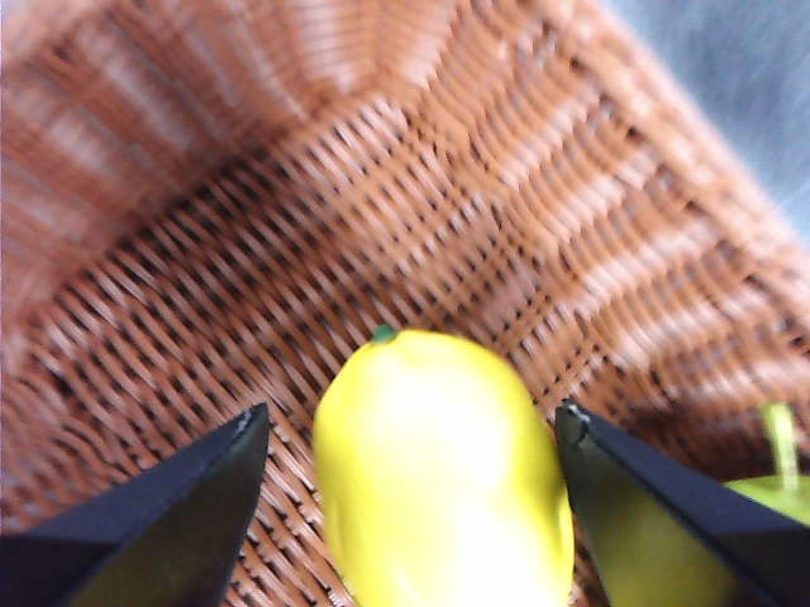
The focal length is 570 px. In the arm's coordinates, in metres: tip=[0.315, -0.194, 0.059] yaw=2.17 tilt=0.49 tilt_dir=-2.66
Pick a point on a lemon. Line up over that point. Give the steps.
Lemon: at (437, 493)
Spot straight below the gripper: (414, 420)
Error right in the image ≈ 0.004 m
Error up in the image ≈ -0.012 m
Image right, in the arm's axes = (cos(yaw), sin(yaw)) = (cos(2.17), sin(2.17)) = (-0.564, 0.826)
Image up, in the arm's axes = (-sin(yaw), cos(yaw)) = (-0.826, -0.564)
Move = error right * image right + error up * image up = 0.004 * (-0.564, 0.826) + (-0.012) * (-0.826, -0.564) = (0.008, 0.010) m
Goal = tip + move = (0.315, -0.194) + (0.008, 0.010) = (0.323, -0.184) m
Length of the move = sqrt(0.008^2 + 0.010^2) = 0.013 m
Lined up before the move (within 0.02 m)? 0.013 < 0.02, so yes
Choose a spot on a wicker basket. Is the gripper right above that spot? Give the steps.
Wicker basket: at (532, 215)
Spot straight below the gripper: (414, 420)
Error right in the image ≈ 0.038 m
Error up in the image ≈ 0.058 m
Image right, in the arm's axes = (cos(yaw), sin(yaw)) = (cos(2.17), sin(2.17)) = (-0.564, 0.826)
Image up, in the arm's axes = (-sin(yaw), cos(yaw)) = (-0.826, -0.564)
Move = error right * image right + error up * image up = 0.038 * (-0.564, 0.826) + 0.058 * (-0.826, -0.564) = (-0.069, -0.001) m
Goal = tip + move = (0.315, -0.194) + (-0.069, -0.001) = (0.246, -0.195) m
Length of the move = sqrt((-0.069)^2 + (-0.001)^2) = 0.069 m
Lined up (within 0.02 m)? 0.069 >= 0.02, so no
